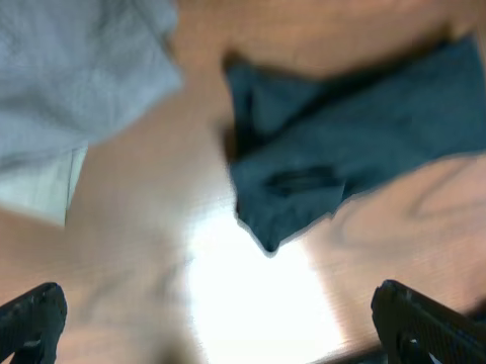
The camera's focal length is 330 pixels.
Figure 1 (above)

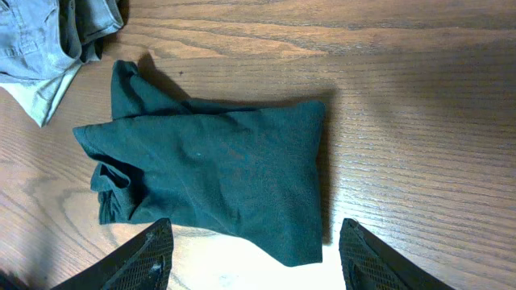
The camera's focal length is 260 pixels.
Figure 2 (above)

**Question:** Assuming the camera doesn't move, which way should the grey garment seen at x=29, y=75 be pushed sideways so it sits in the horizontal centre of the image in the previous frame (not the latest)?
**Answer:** Right

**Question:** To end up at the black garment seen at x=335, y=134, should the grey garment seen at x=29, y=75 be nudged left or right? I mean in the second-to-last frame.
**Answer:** Right

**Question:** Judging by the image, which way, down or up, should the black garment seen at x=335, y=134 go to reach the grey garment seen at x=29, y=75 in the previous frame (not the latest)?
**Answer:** Up

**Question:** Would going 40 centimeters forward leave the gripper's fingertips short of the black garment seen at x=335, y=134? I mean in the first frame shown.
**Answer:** No

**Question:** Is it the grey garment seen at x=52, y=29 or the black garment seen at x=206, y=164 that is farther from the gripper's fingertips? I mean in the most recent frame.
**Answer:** The grey garment

